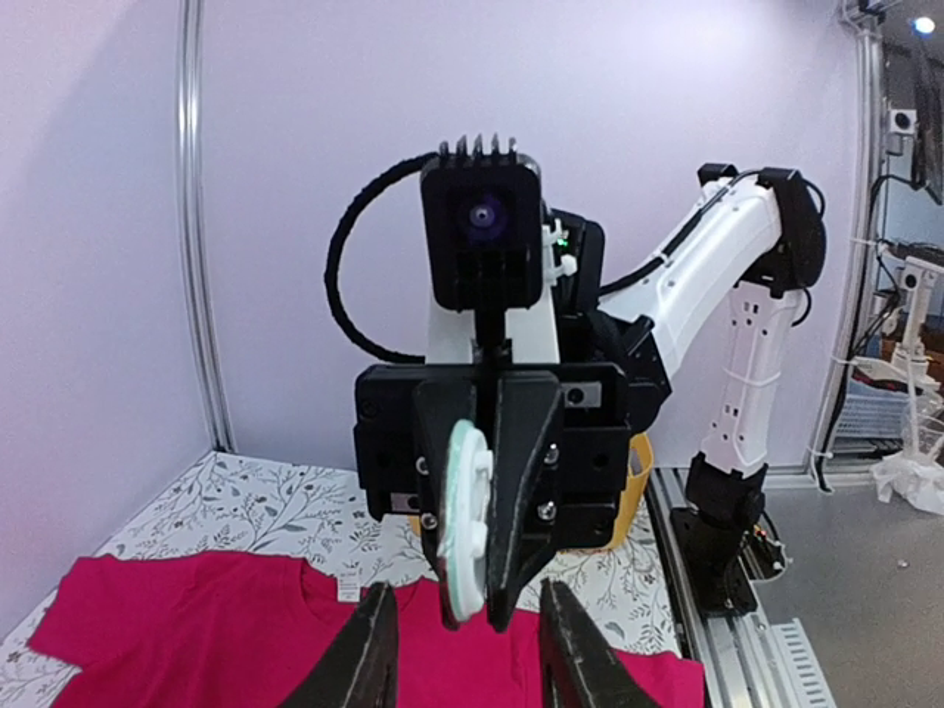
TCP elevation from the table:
33 centimetres.
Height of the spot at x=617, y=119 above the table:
51 centimetres.
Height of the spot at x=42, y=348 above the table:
27 centimetres.
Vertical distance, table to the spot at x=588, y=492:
30 centimetres.
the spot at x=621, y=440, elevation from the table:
32 centimetres.
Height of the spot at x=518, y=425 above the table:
34 centimetres.
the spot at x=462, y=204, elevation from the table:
40 centimetres.
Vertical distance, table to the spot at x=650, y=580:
0 centimetres.
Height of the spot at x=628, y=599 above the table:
0 centimetres.
